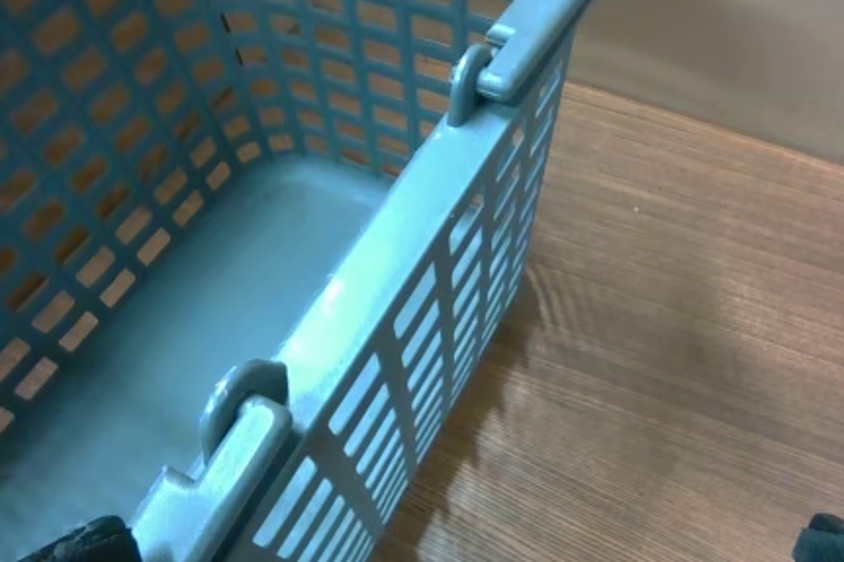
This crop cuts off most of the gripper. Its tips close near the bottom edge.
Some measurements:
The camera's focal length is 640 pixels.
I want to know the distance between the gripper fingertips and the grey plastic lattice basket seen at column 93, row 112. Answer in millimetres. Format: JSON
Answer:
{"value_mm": 366}
